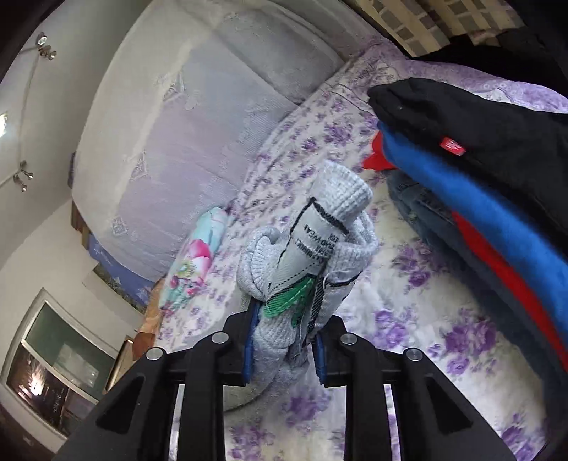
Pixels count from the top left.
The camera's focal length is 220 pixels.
does the point at (154, 244) sit further than 30 in away from the lens
(A) Yes (B) No
A
Estimate the camera's range to the ribbed waistband located at (340, 191).
(A) 4.0 in (B) 2.7 in (C) 6.1 in (D) 1.8 in
B
Which one is deeper in the image, the sewn-in label located at (312, 241) or the point at (276, 148)?
(A) the point at (276, 148) (B) the sewn-in label located at (312, 241)
A
